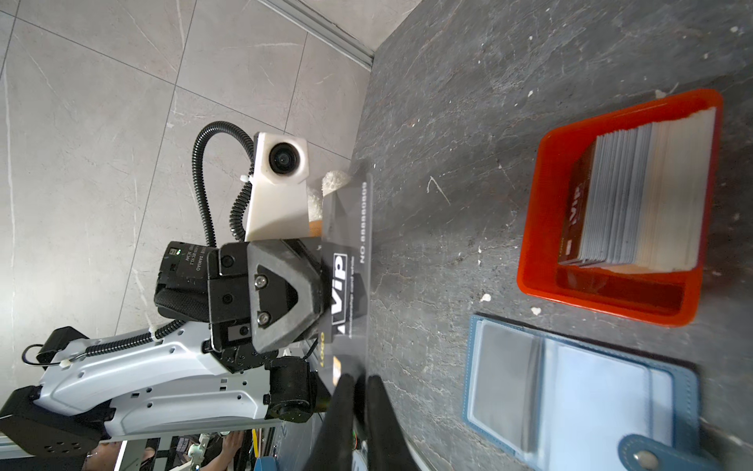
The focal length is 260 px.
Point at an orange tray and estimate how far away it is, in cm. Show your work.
Pixel: (657, 298)
Opposite edges: (605, 312), (632, 106)
Apparent span = √((632 - 605)² + (312 - 106)²) = 208 px
True span ≈ 13.2 cm
Depth = focal length · true span / apparent span = 260 · 13.2 / 208 = 16.5 cm
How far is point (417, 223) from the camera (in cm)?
41.6
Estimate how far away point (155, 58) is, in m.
0.588
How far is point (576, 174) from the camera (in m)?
0.217
